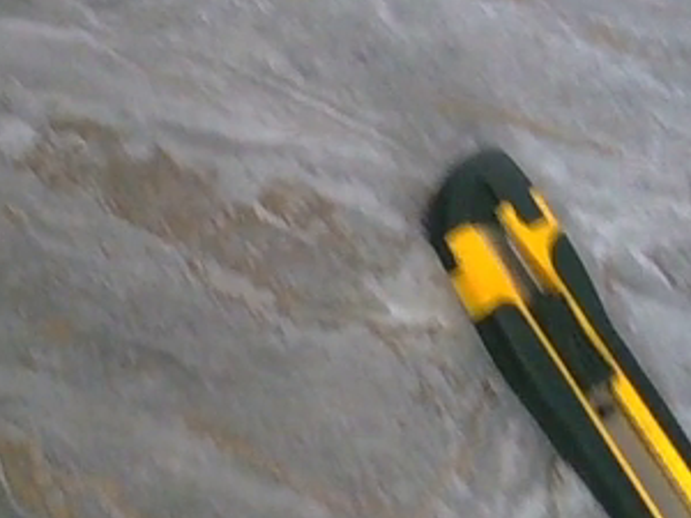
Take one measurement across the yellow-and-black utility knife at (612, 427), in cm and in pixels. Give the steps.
Physical size ≈ 3.4 cm
Edges: (563, 458), (661, 398)
Size in the image = √((661 - 563)² + (458 - 398)²) = 115 px
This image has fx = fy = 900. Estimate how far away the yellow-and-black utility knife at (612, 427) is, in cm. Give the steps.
Depth = focal length × physical size / size in the image = 900 × 3.4 / 115 = 26.6 cm
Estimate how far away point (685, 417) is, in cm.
28.0
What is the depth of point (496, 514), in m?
0.26
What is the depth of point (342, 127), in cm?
29.6
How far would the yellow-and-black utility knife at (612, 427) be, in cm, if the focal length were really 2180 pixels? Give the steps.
Depth = focal length × physical size / size in the image = 2180 × 3.4 / 115 = 64.5 cm
